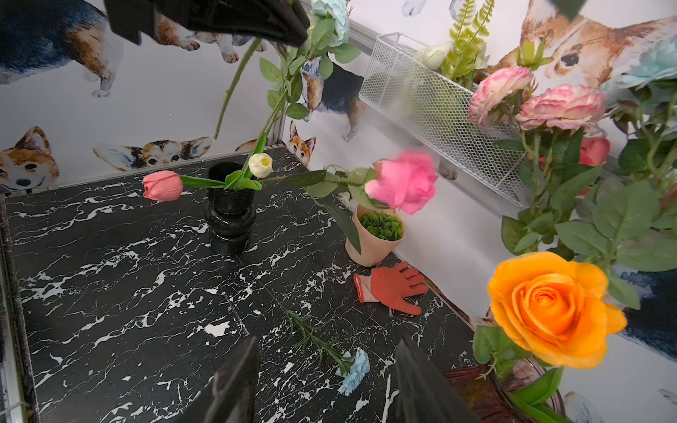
Operator: If this photo were flipped top-to-bottom, on which side of centre would the black vase be: left or right?
Robot: left
Operator: Ranking the objects by how close they appear to the image's bottom edge, closest first, does the black vase rank above the small periwinkle-blue flower at <353, 370>?
Robot: no
Operator: To push the black vase away from the small periwinkle-blue flower at <353, 370>, which side of the black vase does my hand go on, right or left, from the camera's view?
Robot: right
